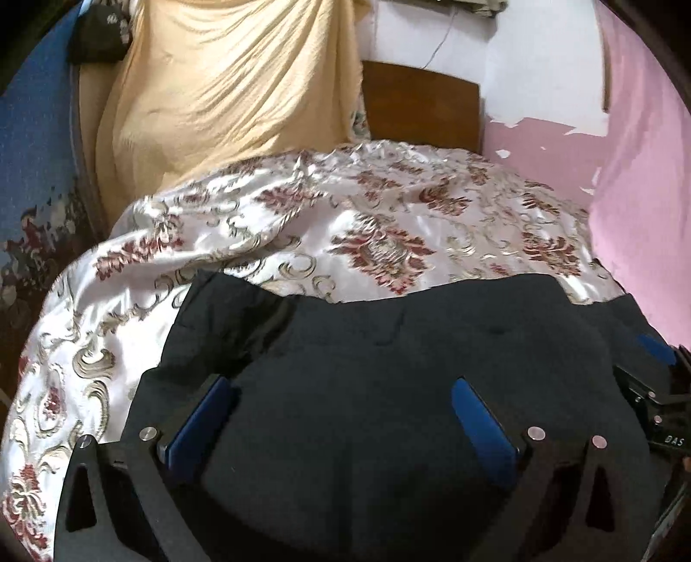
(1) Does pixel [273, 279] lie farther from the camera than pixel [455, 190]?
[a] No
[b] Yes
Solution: a
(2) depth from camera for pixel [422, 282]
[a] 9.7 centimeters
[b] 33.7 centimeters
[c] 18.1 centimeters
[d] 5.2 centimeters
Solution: b
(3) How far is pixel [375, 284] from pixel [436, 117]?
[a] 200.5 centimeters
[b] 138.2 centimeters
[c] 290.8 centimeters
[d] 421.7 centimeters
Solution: b
